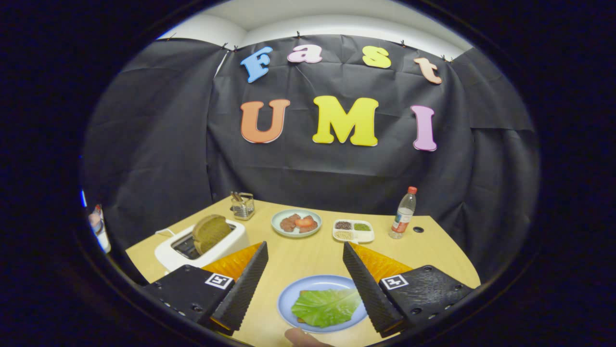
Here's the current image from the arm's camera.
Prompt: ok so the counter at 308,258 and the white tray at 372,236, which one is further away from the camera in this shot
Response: The white tray

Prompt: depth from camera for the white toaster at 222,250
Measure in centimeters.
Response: About 20.2 cm

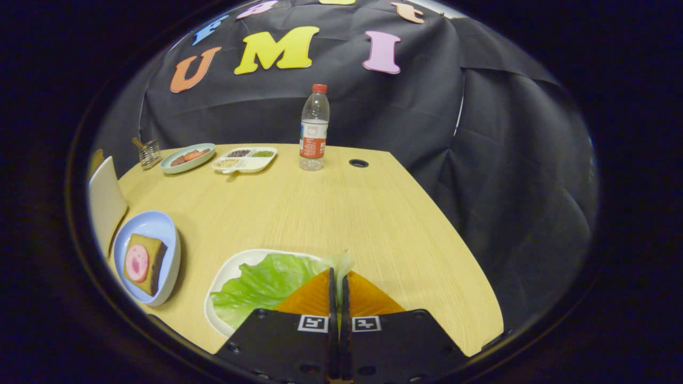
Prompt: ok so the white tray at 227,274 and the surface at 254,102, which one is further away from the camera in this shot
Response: The surface at 254,102

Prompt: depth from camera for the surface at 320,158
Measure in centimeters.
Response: About 42.3 cm

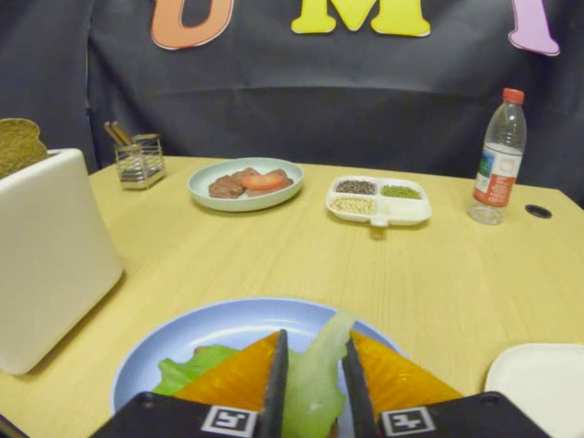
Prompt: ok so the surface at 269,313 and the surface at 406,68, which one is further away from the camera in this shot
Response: The surface at 406,68

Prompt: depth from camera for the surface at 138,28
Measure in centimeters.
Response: About 66.2 cm

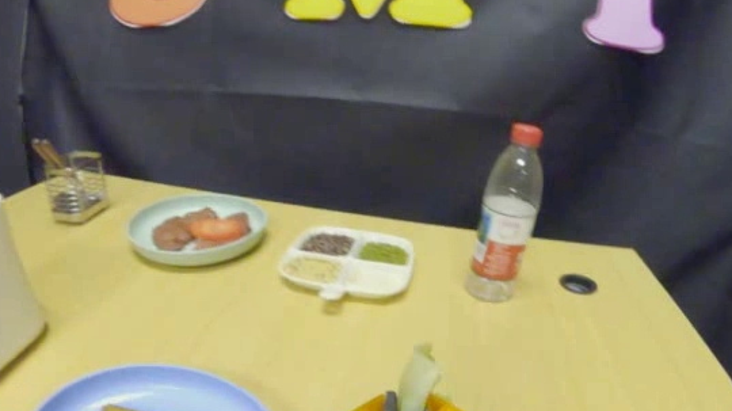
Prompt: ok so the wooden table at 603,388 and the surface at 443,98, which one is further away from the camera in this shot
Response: The surface at 443,98

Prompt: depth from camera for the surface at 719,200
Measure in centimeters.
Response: About 69.2 cm

